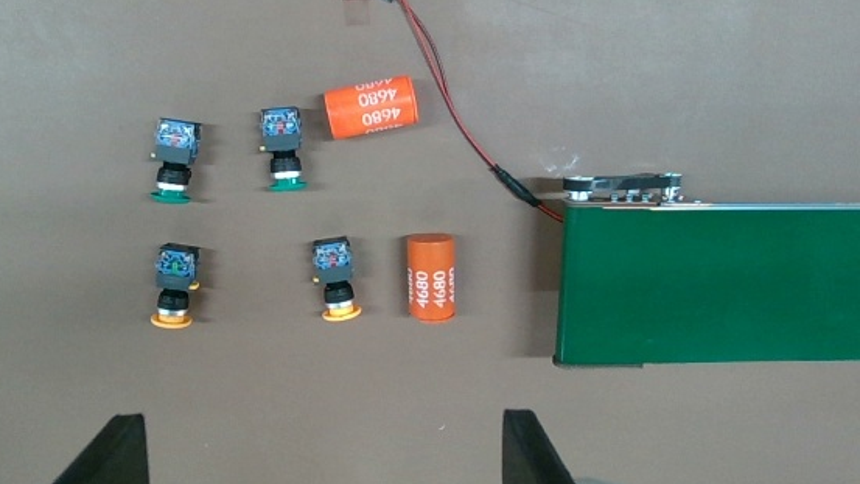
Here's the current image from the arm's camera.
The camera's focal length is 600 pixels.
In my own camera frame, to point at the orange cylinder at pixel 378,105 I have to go up.
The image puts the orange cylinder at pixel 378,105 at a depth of 21 inches.
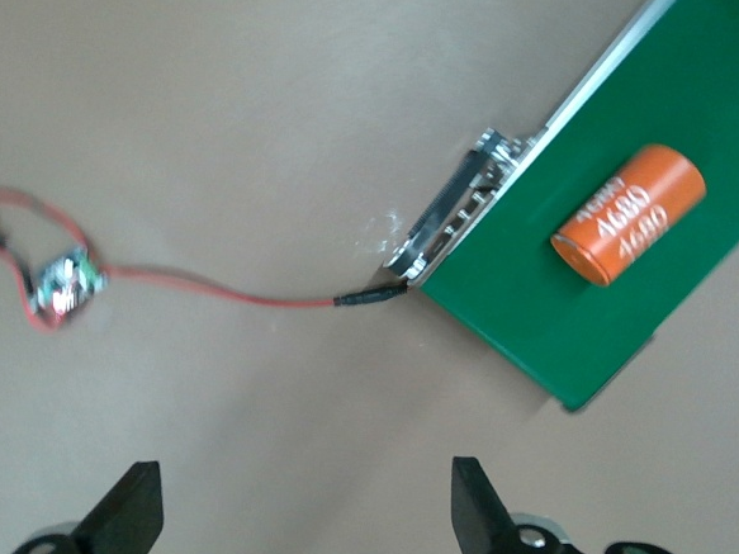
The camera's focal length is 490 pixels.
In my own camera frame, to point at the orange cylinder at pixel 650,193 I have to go up.
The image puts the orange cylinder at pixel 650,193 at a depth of 12 inches.
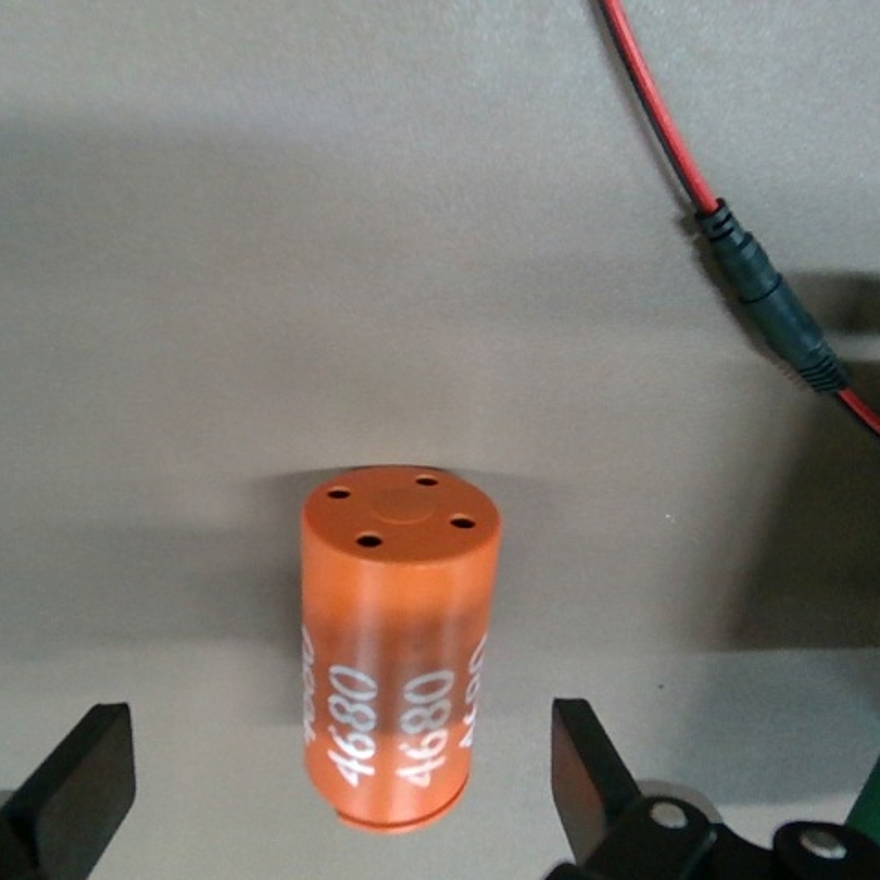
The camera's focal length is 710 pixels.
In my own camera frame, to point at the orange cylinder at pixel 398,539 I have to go up.
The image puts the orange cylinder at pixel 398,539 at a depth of 6 inches.
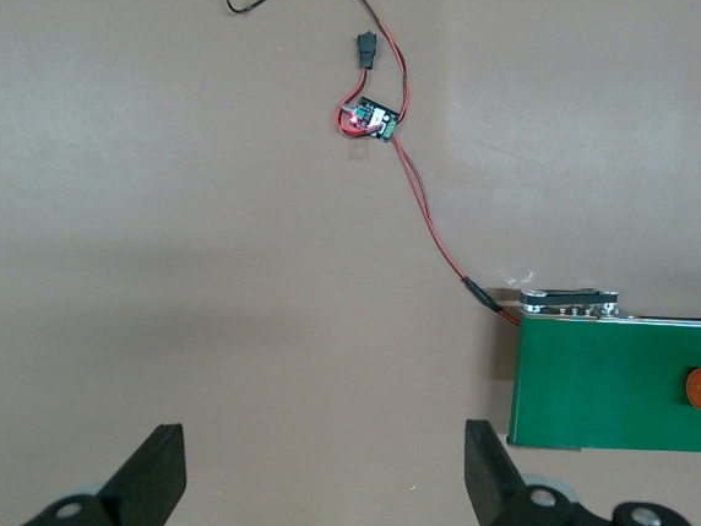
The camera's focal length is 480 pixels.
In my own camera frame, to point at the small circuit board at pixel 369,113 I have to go up.
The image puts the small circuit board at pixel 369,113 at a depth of 21 inches.
